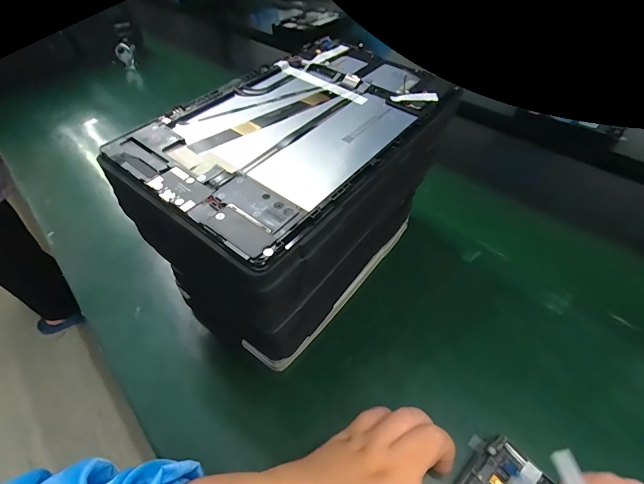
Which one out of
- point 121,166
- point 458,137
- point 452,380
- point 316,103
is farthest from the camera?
point 458,137

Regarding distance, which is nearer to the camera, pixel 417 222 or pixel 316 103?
pixel 316 103

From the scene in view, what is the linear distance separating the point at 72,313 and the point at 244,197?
1164mm

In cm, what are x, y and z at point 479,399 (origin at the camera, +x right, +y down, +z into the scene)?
(13.7, 13.7, 29.5)

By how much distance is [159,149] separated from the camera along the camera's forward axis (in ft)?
0.701

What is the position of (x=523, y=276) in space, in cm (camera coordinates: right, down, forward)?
(22.4, 3.8, 37.8)

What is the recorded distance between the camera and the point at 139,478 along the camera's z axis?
8.68 inches

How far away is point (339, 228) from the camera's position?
20.4 centimetres

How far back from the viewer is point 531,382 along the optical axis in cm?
29.9

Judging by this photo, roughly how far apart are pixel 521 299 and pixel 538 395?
96 mm

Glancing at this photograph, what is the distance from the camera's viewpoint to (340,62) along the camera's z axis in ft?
0.986

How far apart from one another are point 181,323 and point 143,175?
19.1 cm

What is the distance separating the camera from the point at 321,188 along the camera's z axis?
202mm

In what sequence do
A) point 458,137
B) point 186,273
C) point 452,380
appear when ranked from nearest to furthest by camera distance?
1. point 452,380
2. point 186,273
3. point 458,137

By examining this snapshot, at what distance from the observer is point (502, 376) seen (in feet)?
0.999

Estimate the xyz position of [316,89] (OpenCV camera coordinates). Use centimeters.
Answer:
(-0.5, -12.4, 27.5)

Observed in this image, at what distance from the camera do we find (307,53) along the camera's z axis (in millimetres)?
314

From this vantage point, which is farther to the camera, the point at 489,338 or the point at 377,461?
the point at 489,338

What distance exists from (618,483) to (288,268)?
203 millimetres

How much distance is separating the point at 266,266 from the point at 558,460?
19.3cm

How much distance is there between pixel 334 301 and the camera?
12.54 inches

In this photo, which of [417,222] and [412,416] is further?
[417,222]

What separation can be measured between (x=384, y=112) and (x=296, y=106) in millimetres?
67
